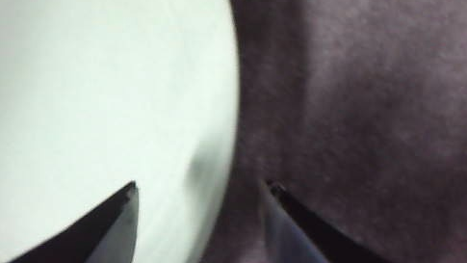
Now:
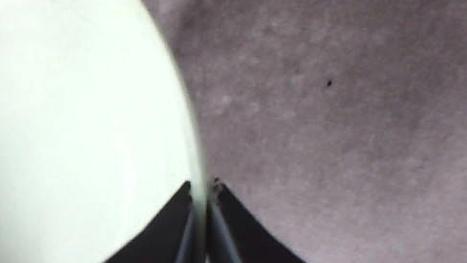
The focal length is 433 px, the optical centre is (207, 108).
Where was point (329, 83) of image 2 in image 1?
out of view
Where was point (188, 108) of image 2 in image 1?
moved
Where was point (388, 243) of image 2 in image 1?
out of view
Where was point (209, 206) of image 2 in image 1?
on the gripper
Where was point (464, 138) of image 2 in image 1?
out of view
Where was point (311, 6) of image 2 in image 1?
out of view
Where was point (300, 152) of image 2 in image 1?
out of view
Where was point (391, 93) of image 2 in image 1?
out of view
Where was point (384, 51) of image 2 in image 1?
out of view
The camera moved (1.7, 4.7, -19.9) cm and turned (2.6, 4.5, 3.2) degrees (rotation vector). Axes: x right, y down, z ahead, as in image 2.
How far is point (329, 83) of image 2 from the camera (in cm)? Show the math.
Same point in image 1: out of view, so can't triangulate
Estimated depth ≈ 29.2 cm
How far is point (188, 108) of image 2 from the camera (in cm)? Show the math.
Same point in image 1: it moved, so can't triangulate
Estimated depth ≈ 11.6 cm
